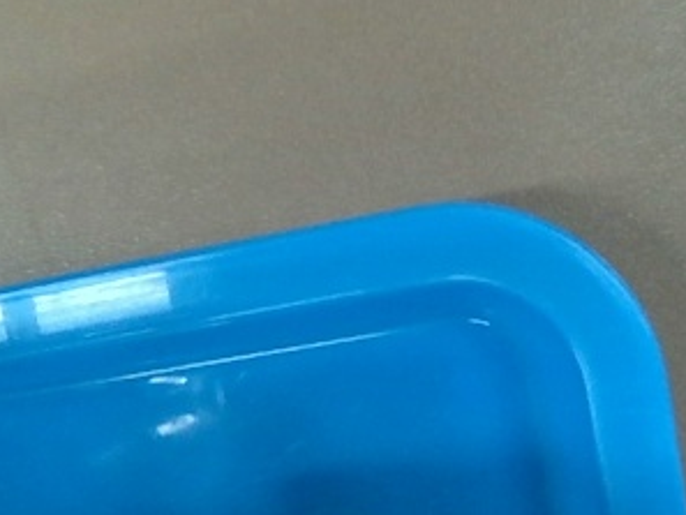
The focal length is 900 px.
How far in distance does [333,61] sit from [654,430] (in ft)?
0.32

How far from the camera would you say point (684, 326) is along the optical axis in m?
0.18

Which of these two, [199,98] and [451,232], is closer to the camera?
[451,232]

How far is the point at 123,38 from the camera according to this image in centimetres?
19.6

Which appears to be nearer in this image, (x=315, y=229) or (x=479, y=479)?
(x=315, y=229)

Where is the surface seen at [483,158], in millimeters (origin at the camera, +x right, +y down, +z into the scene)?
(29, -20, 184)

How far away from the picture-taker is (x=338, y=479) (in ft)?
0.63

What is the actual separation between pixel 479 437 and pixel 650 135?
2.80 inches

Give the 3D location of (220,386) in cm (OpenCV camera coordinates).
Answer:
(-2.7, 2.8, 19.6)

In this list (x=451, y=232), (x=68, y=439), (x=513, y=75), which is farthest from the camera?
(x=68, y=439)

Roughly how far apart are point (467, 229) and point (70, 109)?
9.7 centimetres

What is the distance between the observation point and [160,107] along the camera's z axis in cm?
19.6

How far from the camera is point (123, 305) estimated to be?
6.49 inches

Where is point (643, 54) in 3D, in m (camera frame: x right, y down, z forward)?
(0.060, -0.041, 0.177)

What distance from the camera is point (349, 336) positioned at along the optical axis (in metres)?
0.19

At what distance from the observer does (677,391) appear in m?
0.18

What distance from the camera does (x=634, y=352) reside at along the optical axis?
15.1 centimetres

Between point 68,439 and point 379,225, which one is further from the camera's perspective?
point 68,439

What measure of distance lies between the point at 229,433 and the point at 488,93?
9.1cm

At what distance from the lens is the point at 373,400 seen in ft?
0.62

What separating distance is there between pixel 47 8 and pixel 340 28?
65 mm

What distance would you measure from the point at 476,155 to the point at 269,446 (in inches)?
3.02

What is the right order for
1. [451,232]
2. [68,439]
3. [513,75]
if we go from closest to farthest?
[451,232] → [513,75] → [68,439]
